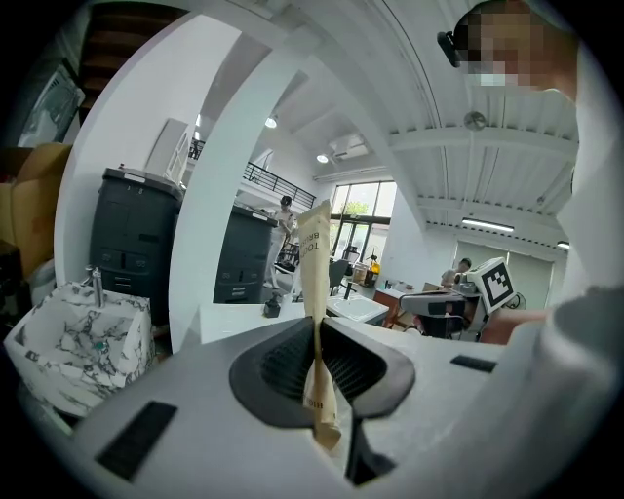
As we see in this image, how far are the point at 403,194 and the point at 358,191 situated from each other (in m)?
4.008

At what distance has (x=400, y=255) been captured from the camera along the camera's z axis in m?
4.767

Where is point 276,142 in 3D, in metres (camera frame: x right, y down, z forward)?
(-1.646, -4.473, 5.418)

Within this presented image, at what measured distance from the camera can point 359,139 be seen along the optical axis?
430.4cm

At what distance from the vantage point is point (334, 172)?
21.251 ft

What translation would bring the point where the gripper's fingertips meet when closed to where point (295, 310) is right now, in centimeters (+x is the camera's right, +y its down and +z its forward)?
(-12.8, 34.6, 77.2)

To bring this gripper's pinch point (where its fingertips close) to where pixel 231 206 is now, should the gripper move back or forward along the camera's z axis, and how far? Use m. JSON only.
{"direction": "forward", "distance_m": 0.500}

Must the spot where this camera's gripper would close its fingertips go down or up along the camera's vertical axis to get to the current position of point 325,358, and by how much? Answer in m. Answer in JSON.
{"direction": "down", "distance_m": 0.034}

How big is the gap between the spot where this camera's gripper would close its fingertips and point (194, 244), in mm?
678

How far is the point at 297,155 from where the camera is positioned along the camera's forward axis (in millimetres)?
6272

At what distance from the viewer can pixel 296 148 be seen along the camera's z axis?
6.089 m

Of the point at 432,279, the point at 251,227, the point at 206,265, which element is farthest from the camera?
the point at 432,279

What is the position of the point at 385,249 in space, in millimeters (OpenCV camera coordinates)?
(2607, 66, 5133)

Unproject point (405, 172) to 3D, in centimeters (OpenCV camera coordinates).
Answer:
(152.1, -125.7, 210.8)

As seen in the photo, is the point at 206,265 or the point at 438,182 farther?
the point at 438,182

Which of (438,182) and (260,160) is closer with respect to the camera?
(438,182)

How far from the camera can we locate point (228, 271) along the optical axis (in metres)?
0.930

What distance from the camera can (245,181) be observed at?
5208 millimetres

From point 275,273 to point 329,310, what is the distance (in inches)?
31.40

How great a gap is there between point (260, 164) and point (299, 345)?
6.871m

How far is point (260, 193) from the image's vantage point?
5739mm

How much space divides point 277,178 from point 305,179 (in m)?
1.518

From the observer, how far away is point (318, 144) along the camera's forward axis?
5397 mm

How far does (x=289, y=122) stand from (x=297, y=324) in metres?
6.488

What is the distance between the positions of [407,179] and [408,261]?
3292 mm

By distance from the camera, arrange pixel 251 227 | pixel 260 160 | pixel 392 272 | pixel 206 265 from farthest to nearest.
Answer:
pixel 260 160
pixel 392 272
pixel 251 227
pixel 206 265

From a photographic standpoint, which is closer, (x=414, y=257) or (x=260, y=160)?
(x=414, y=257)
